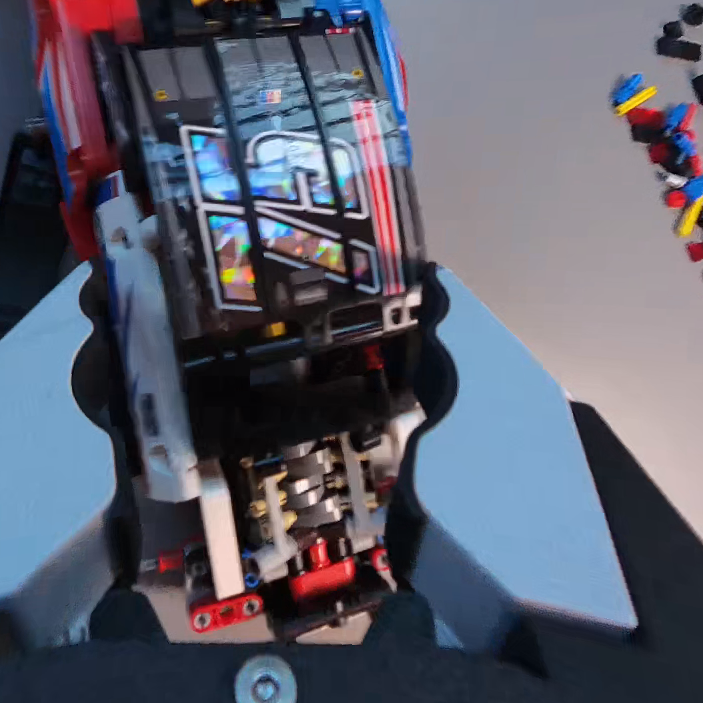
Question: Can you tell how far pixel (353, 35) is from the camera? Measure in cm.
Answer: I'd estimate 15.3 cm.

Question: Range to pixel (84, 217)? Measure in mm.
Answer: About 154 mm.

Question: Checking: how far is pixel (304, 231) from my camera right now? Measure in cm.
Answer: Around 13.9 cm.

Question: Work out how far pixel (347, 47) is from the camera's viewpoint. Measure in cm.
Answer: Roughly 15.1 cm.

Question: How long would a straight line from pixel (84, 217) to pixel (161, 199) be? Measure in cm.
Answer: The distance is about 4.5 cm.

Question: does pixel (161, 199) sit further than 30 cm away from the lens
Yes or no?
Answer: no

